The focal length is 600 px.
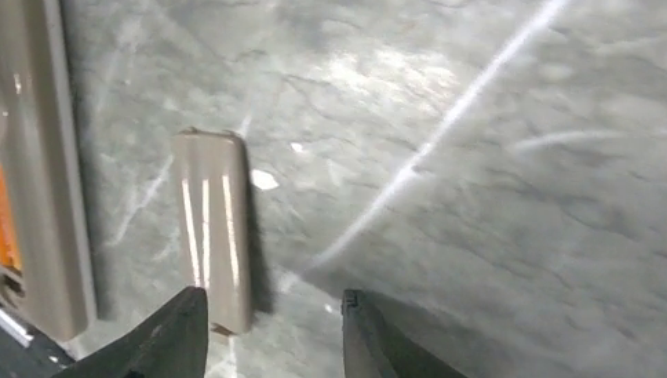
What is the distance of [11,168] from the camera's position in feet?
0.591

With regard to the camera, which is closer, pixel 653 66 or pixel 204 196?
pixel 653 66

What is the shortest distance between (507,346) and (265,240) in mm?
67

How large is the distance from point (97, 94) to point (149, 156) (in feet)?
0.083

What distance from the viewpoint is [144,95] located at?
167 mm

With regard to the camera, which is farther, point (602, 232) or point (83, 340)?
point (83, 340)

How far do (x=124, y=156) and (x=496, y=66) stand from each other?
0.117 metres

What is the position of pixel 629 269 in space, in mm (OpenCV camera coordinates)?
(55, 15, 114)

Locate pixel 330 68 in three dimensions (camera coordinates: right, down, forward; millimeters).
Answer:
(-1, -26, 132)

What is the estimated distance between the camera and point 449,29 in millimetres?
116

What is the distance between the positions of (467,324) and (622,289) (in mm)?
34

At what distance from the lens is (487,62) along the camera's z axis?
0.376 ft

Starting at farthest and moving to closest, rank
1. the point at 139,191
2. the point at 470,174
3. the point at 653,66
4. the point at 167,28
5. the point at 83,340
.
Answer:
the point at 83,340 > the point at 139,191 > the point at 167,28 > the point at 470,174 > the point at 653,66

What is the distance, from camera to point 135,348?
0.320 ft

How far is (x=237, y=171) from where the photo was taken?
0.513 ft

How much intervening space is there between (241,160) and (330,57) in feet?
0.130

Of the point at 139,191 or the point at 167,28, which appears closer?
the point at 167,28

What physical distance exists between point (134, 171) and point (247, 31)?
66 mm

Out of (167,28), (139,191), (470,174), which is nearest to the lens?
(470,174)

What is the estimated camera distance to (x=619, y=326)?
11.9 cm

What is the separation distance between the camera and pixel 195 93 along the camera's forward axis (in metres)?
0.156

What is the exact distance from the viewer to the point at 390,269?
14.3 cm

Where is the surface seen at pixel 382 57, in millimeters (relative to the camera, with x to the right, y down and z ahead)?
(10, -27, 125)
